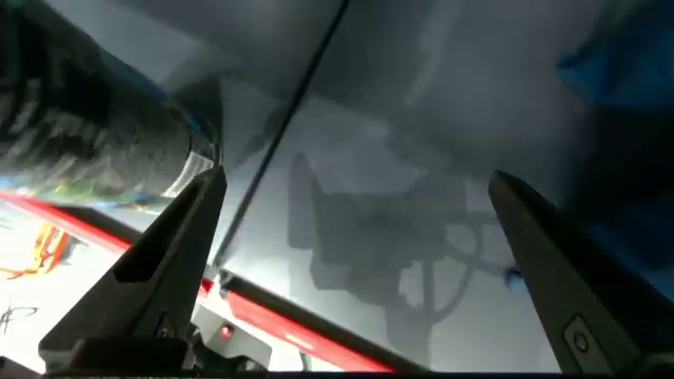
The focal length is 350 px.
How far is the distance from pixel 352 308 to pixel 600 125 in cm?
19.6

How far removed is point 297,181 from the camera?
0.702ft

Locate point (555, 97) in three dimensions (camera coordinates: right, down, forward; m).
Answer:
(0.143, -0.061, 0.224)

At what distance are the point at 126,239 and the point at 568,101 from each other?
0.956 feet

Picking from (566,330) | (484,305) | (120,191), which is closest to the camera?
(566,330)

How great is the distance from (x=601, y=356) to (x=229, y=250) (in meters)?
0.180

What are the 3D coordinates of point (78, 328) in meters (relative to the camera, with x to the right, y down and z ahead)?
(-0.048, 0.026, 0.065)

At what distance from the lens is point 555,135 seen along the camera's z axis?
0.725 feet

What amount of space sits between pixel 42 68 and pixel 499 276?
0.742ft

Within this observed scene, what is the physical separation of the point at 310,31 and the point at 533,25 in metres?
0.150

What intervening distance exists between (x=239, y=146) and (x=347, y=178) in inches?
2.77

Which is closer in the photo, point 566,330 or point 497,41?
point 566,330

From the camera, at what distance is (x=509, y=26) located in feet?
0.758

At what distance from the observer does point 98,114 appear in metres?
0.109

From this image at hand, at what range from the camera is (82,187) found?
0.403 ft

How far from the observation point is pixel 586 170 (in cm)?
21.8

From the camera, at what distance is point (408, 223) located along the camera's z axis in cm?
21.1

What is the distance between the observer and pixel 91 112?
0.106m

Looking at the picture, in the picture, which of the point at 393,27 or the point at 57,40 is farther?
the point at 393,27

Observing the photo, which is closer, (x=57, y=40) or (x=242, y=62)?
(x=57, y=40)

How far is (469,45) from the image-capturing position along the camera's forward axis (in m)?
0.229

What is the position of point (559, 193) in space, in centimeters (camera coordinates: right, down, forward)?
(14.0, 0.2, 21.6)

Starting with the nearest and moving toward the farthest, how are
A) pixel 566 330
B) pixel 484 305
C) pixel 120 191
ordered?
pixel 566 330
pixel 120 191
pixel 484 305
